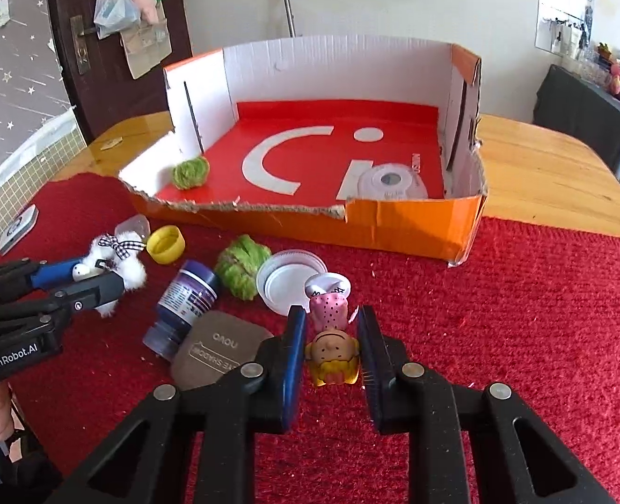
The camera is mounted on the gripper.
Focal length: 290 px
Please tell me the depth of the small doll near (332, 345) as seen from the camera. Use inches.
4.0in

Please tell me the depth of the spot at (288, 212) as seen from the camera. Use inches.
9.2in

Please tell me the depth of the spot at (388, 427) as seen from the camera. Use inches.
2.4in

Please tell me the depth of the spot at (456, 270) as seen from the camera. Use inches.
8.9in

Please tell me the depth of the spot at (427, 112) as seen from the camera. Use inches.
14.9in

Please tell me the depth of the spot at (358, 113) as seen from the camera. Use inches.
16.3in

